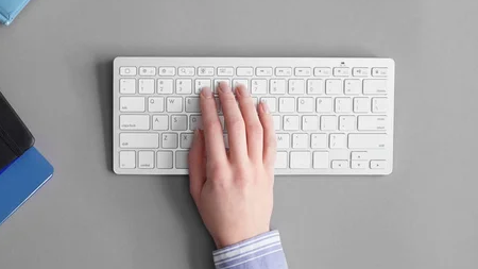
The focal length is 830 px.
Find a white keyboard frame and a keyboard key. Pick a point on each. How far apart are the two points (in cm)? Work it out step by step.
White keyboard frame: at (255, 65), depth ~ 84.9 cm
Keyboard key: at (139, 140), depth ~ 84.9 cm
Gap in the image plane ~ 14.2 cm
Depth gap = 84.9 - 84.9 = 0.0 cm
Total distance = sqrt(gap in the image plane**2 + depth gap**2) = sqrt(14.2**2 + 0.0**2) = 14.2 cm
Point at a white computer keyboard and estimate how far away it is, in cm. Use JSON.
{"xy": [291, 91], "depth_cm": 85.0}
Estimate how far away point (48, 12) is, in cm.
86.0
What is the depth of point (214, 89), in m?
0.849
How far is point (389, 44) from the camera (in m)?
0.868
